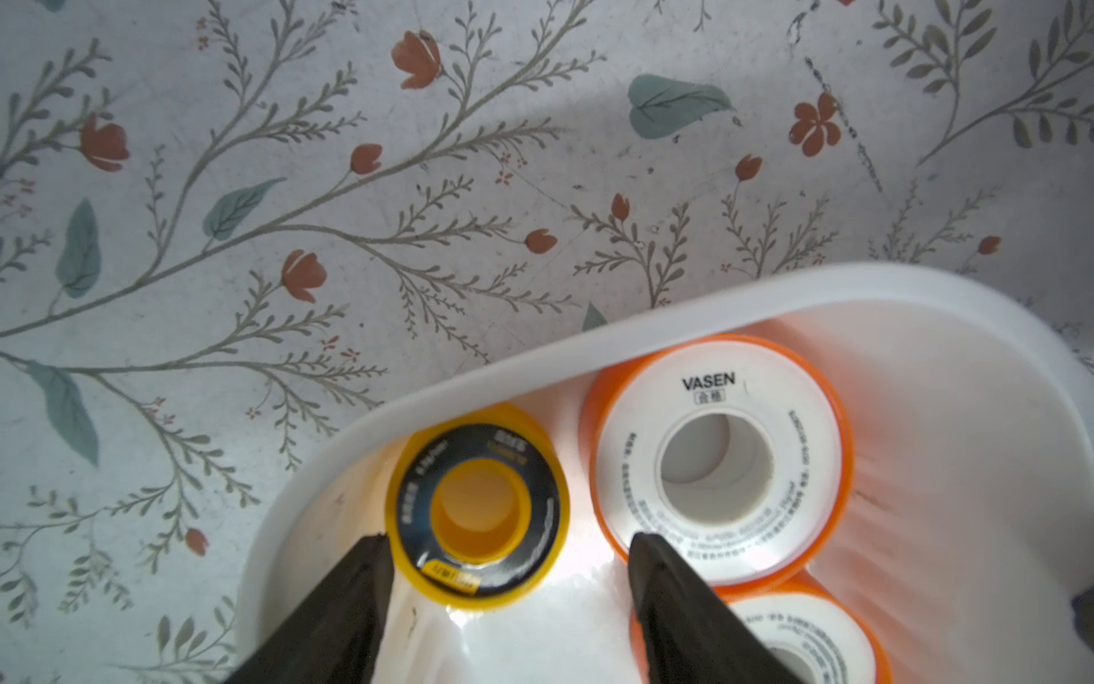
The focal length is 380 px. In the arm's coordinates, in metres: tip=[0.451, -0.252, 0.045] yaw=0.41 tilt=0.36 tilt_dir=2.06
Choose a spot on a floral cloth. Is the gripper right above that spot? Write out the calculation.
Floral cloth: pixel (321, 203)
Spot straight below the gripper: (522, 536)
Gap right in the image ≈ -0.063 m
Gap up in the image ≈ 0.088 m
Image right, in the arm's axes = (cos(yaw), sin(yaw)) = (cos(0.41), sin(0.41)) = (0.917, 0.399)
Image up, in the arm's axes = (-sin(yaw), cos(yaw)) = (-0.399, 0.917)
Move = gap right × image right + gap up × image up = -0.063 × (0.917, 0.399) + 0.088 × (-0.399, 0.917) = (-0.093, 0.056) m
New position = tip + move = (0.451, -0.252) + (-0.093, 0.056) = (0.358, -0.196) m
Distance to move = √((-0.093)² + 0.056²) = 0.109 m
Lined up (within 0.02 m)? 0.109 ≥ 0.02, so no
